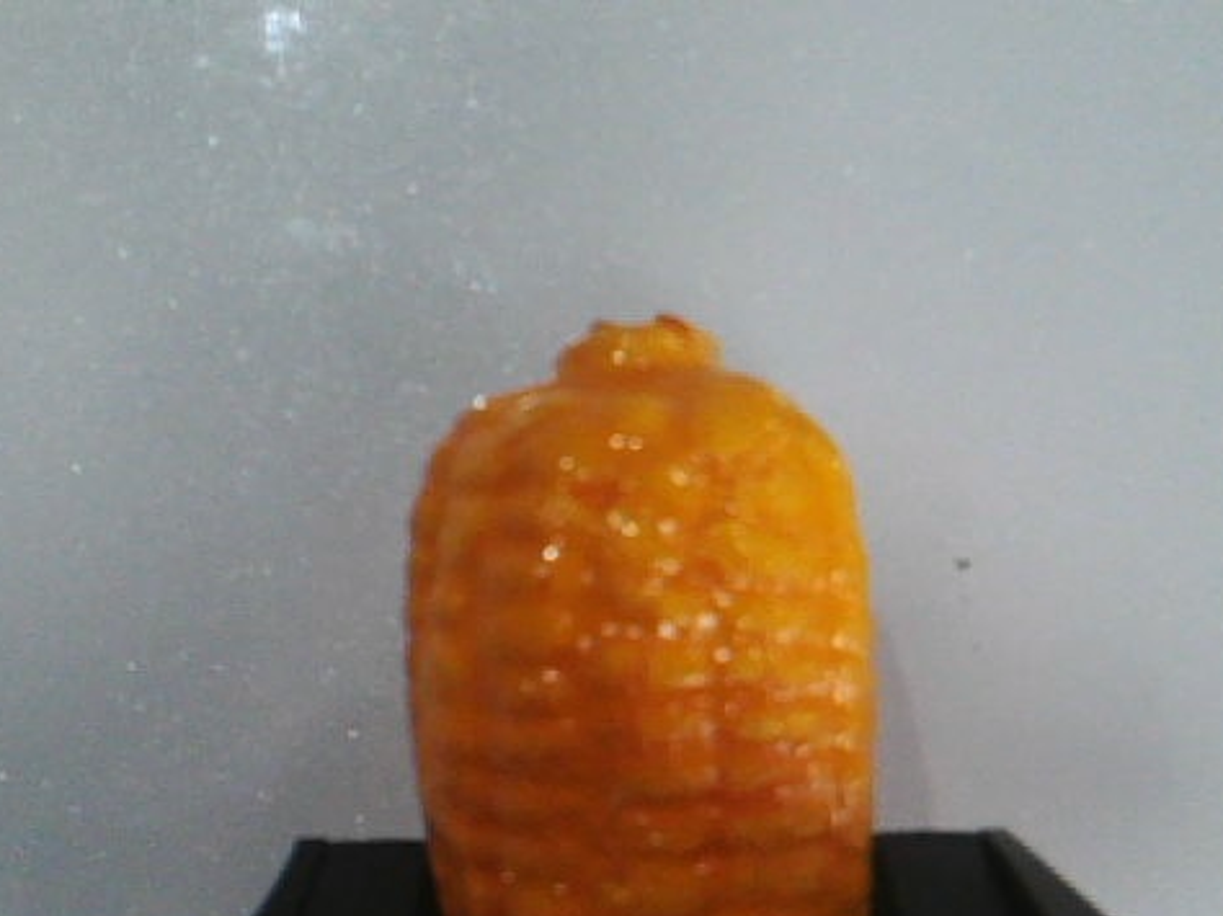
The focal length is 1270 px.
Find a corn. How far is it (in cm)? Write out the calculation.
Location: (638, 617)
Edge pixels: (419, 777), (870, 777)
Apparent span = 870 − 419 = 451 px
True span ≈ 3.6 cm
Depth = focal length × true span / apparent span = 1270 × 3.6 / 451 = 10.1 cm
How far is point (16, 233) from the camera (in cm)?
14.8
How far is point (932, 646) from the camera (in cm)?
14.7
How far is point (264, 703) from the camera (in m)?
0.15
